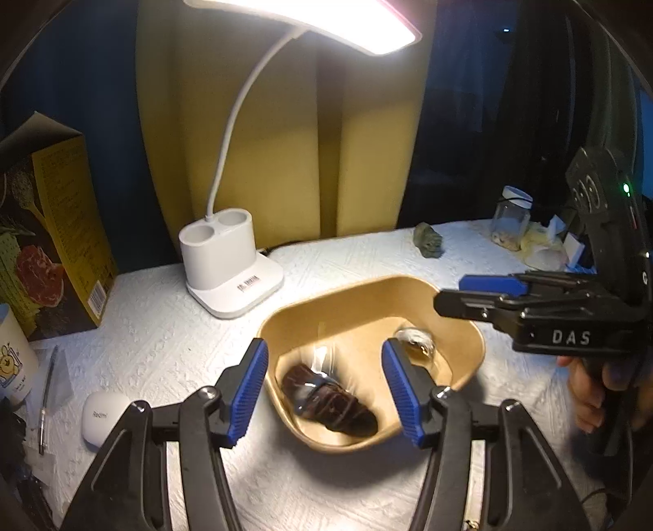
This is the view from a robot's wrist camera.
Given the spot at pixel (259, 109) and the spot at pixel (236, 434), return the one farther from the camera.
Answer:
The spot at pixel (259, 109).
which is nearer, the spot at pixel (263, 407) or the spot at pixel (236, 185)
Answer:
The spot at pixel (263, 407).
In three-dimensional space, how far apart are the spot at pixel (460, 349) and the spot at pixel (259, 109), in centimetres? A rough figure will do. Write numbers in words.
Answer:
Thirty-two centimetres.
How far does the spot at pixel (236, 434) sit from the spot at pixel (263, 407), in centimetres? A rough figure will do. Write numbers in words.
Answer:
Thirteen centimetres.
